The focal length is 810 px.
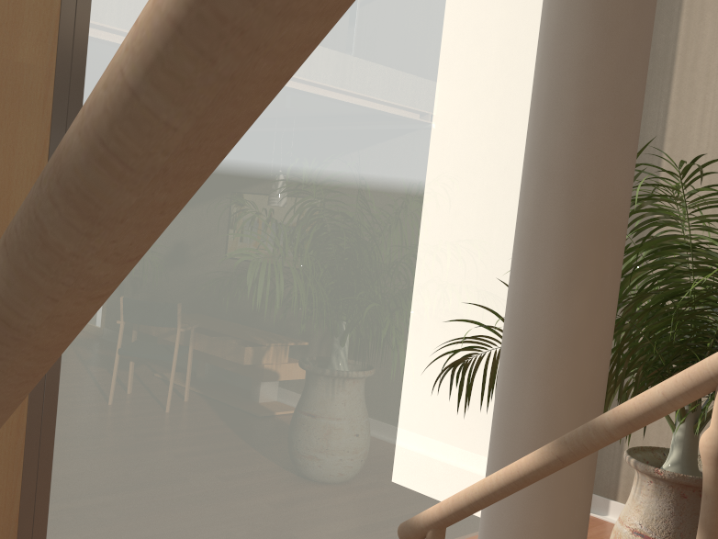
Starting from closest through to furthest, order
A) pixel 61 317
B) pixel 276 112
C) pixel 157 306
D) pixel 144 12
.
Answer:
1. pixel 144 12
2. pixel 61 317
3. pixel 157 306
4. pixel 276 112

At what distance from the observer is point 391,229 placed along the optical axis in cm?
368

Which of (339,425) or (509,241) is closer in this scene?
(339,425)

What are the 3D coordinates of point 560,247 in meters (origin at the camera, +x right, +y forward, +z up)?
(0.36, 1.46, 0.04)

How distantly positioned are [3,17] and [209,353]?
52.9 inches

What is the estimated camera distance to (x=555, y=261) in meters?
1.47

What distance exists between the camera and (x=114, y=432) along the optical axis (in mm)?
2799

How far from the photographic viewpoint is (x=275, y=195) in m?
3.19

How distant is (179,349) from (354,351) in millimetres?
914

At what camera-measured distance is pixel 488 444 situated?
4.42 m

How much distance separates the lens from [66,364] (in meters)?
2.65

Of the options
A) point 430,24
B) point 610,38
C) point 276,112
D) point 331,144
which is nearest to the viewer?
point 610,38

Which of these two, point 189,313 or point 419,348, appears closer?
point 189,313

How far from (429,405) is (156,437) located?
1.54 meters

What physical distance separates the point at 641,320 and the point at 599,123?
6.64 feet

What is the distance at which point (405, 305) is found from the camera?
12.5 feet

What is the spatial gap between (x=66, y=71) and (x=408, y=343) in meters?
2.01

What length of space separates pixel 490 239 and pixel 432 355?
70 centimetres

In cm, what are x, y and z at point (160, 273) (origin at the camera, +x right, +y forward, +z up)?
(-70, 286, -1)

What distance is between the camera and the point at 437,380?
3.81 m

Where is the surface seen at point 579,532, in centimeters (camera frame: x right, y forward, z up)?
(41, 151, -48)

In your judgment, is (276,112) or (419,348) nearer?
(276,112)

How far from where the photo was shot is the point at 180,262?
2914mm
